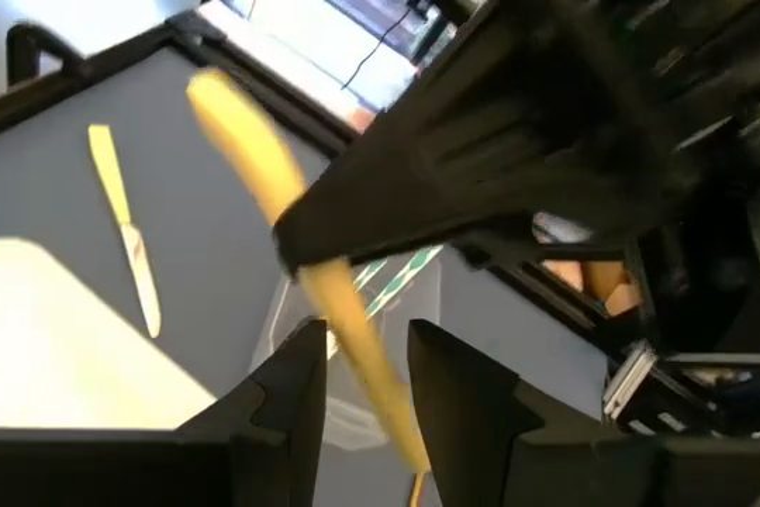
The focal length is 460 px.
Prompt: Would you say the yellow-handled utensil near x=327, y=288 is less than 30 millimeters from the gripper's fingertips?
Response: Yes.

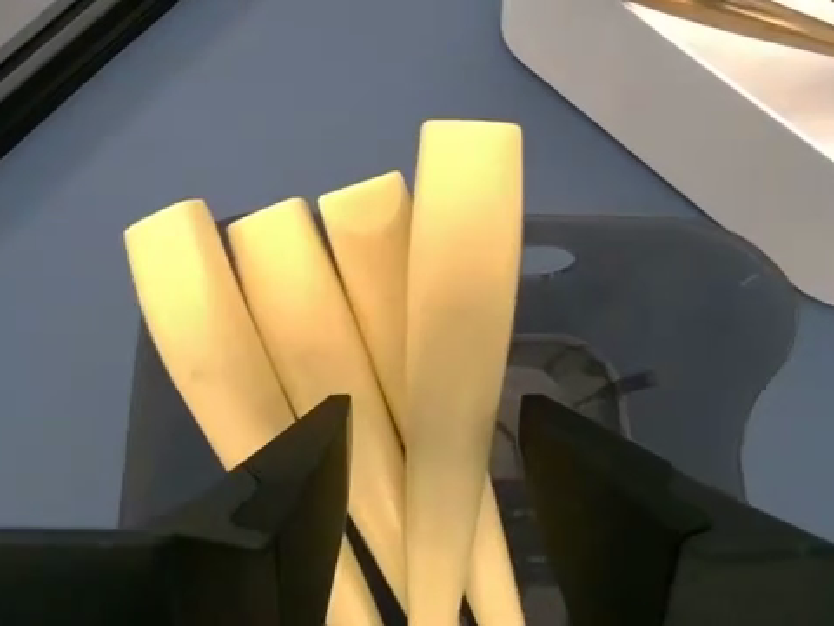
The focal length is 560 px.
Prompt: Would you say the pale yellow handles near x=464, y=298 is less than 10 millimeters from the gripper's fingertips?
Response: No.

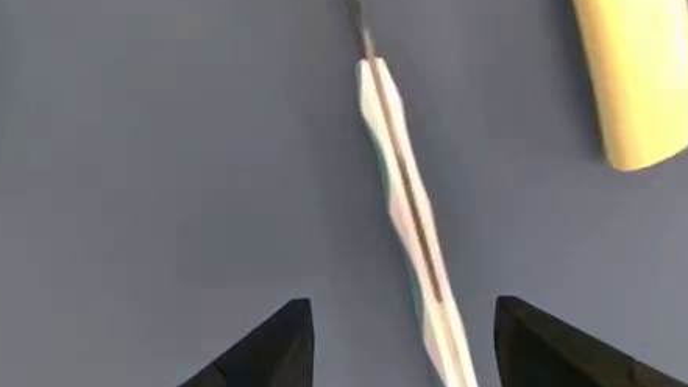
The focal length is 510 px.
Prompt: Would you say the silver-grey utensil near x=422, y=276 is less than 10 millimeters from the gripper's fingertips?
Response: No.

